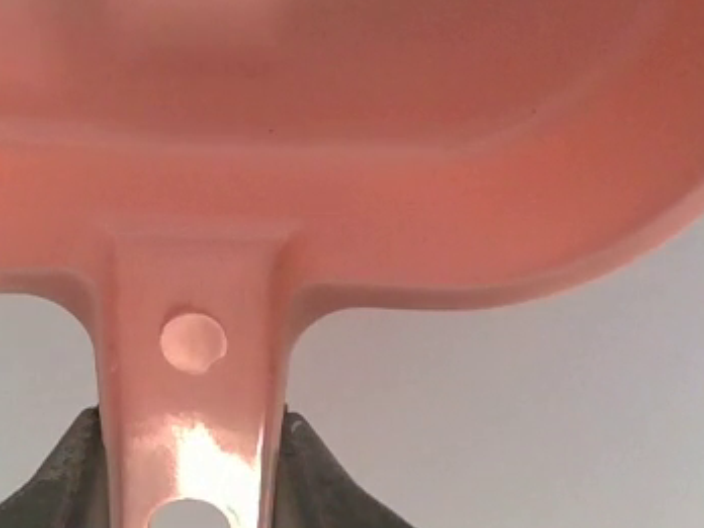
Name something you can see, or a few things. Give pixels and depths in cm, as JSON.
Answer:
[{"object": "dustpan", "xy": [209, 33], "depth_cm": 12.6}]

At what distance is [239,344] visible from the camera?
0.382 feet

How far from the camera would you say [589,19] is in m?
0.129

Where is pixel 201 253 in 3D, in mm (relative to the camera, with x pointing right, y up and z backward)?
(-20, 1, -113)

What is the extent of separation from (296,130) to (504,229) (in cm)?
3.4

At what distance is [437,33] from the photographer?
12.9 cm

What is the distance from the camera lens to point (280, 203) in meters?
0.123

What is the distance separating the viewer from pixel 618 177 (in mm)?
121

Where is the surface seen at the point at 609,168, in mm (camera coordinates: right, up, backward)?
(33, 12, -123)

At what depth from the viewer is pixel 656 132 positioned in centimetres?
12.1

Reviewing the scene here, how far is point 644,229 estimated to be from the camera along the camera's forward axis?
114 mm

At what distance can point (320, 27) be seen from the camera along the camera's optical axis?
0.127m

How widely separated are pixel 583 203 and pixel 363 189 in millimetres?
29

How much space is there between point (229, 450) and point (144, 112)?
0.051m

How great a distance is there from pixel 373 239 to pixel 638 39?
45mm
